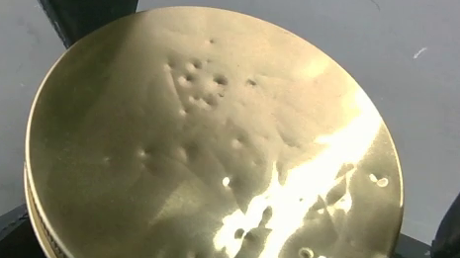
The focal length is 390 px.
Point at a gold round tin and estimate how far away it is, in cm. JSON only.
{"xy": [203, 138], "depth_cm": 8.0}
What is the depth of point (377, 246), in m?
0.074
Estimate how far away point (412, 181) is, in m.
0.157
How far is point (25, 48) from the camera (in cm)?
19.9
